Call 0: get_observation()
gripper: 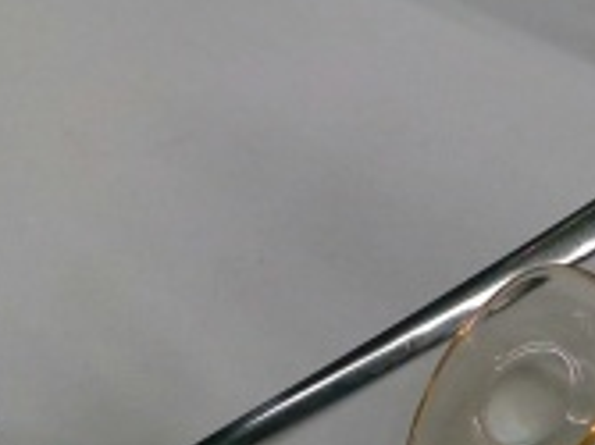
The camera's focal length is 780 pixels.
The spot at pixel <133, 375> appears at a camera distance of 14 centimetres.
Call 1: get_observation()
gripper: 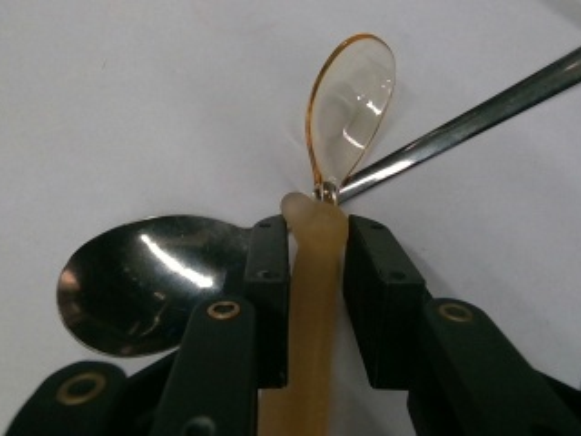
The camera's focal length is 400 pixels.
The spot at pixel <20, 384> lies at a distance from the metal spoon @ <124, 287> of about 4 centimetres.
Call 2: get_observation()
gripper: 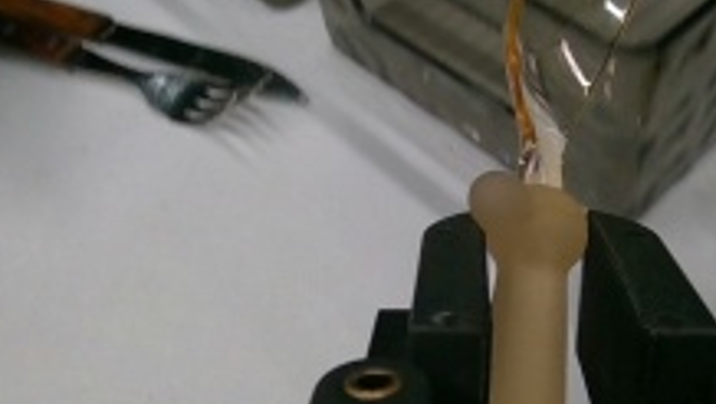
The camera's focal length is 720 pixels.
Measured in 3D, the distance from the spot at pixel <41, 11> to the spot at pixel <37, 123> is 6 centimetres.
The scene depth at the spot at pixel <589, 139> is 20 centimetres.
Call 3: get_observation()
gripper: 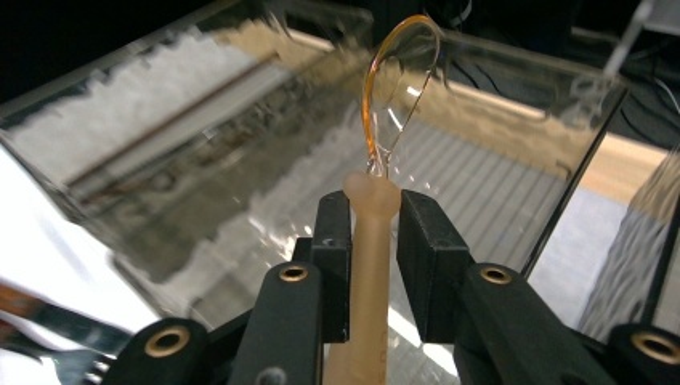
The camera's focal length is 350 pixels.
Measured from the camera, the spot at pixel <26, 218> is 28 centimetres away.
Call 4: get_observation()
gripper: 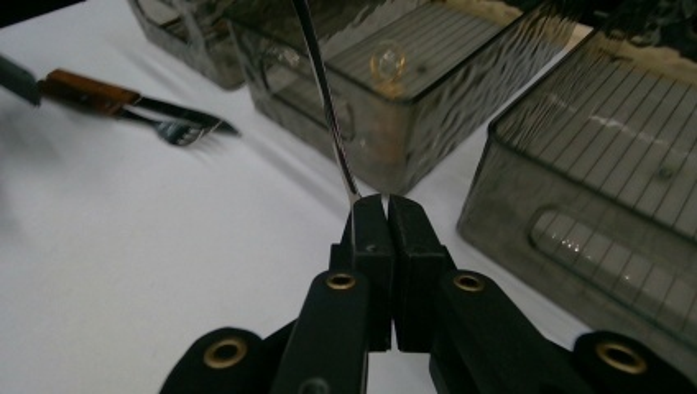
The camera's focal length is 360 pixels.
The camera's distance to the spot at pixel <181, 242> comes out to 21 centimetres.
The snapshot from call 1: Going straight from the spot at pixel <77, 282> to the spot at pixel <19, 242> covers 3 centimetres.
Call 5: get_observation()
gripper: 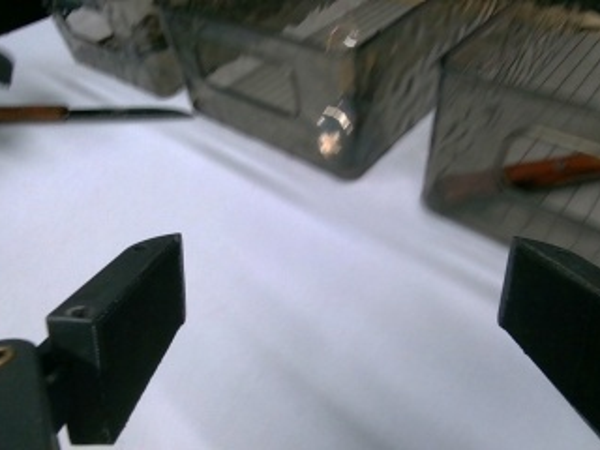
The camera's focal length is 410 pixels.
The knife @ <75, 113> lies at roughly 31 centimetres from the camera.
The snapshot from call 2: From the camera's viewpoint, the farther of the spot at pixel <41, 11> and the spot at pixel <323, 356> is the spot at pixel <41, 11>.
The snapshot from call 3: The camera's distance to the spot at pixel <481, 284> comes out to 6 centimetres.
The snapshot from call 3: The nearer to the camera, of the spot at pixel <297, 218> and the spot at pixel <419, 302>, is the spot at pixel <419, 302>.
